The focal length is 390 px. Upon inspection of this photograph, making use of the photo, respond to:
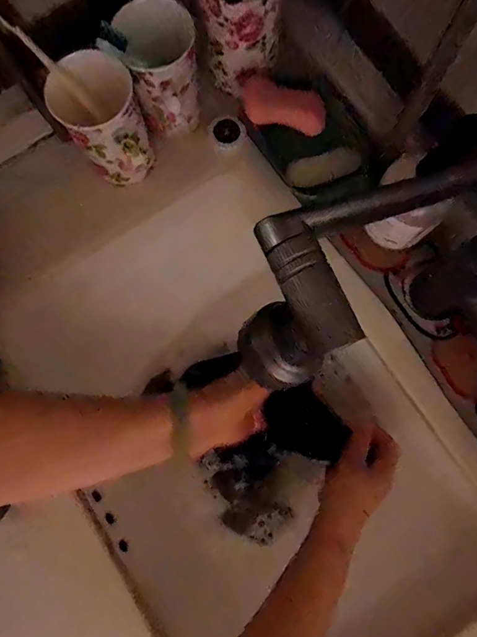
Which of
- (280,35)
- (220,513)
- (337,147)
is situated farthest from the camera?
(220,513)

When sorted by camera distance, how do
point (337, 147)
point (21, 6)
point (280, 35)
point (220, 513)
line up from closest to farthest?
point (21, 6) < point (280, 35) < point (337, 147) < point (220, 513)

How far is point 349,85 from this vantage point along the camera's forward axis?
39.5cm

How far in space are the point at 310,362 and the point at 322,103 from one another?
1.080 ft

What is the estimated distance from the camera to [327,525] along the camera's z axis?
361 millimetres

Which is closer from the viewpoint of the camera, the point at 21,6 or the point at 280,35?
the point at 21,6

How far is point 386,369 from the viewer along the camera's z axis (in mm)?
487

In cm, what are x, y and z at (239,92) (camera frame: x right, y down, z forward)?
(0.1, -24.0, 41.8)

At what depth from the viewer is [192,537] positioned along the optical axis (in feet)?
1.520

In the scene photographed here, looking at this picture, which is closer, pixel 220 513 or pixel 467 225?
pixel 467 225

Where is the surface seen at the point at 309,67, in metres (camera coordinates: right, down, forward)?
(0.071, -0.251, 0.393)

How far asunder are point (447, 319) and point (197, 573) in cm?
40.1

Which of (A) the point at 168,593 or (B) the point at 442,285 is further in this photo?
(A) the point at 168,593

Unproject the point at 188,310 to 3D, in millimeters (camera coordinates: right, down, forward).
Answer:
(-69, -11, 532)

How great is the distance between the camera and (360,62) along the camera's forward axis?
38.1 centimetres

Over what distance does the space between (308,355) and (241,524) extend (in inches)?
14.47

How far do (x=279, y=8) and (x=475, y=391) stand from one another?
401mm

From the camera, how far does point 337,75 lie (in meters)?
0.393

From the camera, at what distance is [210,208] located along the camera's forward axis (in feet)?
1.557

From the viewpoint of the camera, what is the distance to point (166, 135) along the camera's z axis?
43.5 centimetres

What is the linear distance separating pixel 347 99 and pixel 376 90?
2.9 centimetres

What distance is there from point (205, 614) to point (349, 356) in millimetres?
346

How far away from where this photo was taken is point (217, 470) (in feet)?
1.598
